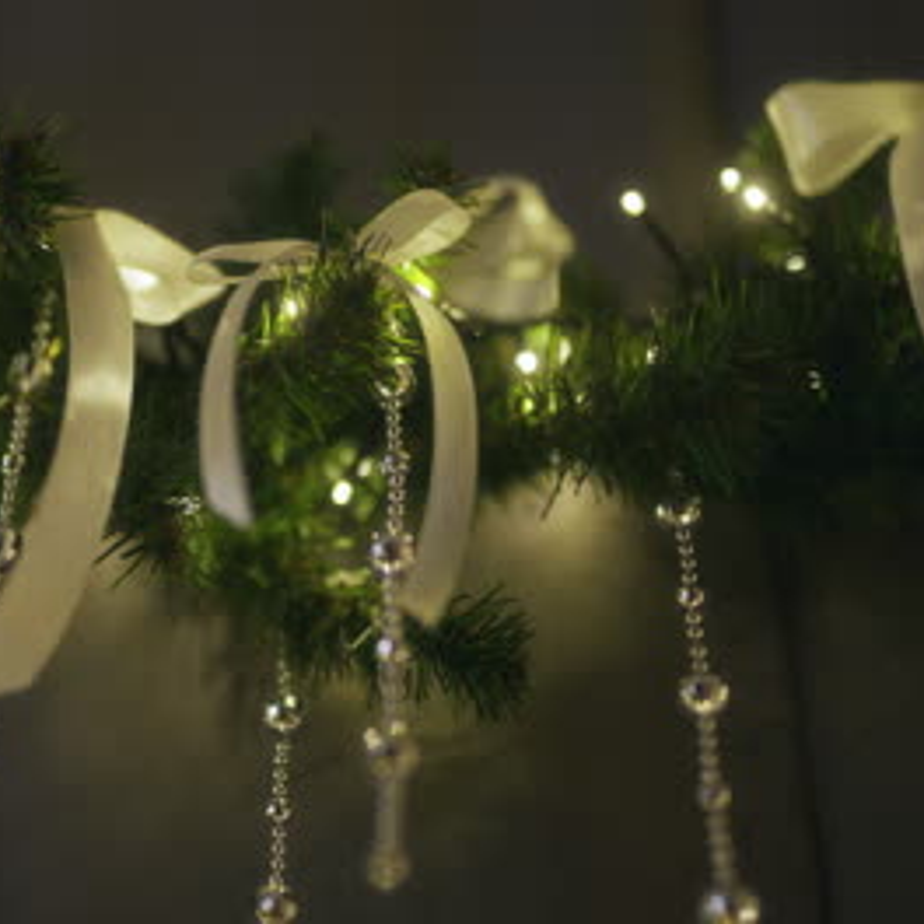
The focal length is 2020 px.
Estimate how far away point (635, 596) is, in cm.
71.4
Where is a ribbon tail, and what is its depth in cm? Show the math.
Location: (64, 488)
Endpoints: (5, 691), (96, 222)
Size in pixels = sqrt((96 - 5)**2 + (691 - 222)**2) = 478 px
Actual size ~ 13.3 cm
Depth = focal length * actual size / size in pixels = 2020 * 13.3 / 478 = 56.2 cm
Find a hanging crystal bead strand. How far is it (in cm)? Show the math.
Location: (393, 652)
Endpoints: (386, 890), (400, 365)
Size in pixels = sqrt((400 - 386)**2 + (890 - 365)**2) = 525 px
Actual size ~ 13.3 cm
Depth = focal length * actual size / size in pixels = 2020 * 13.3 / 525 = 51.2 cm
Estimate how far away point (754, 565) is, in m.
0.719
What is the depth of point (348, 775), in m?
0.668
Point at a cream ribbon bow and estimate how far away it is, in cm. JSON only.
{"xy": [89, 386], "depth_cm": 58.1}
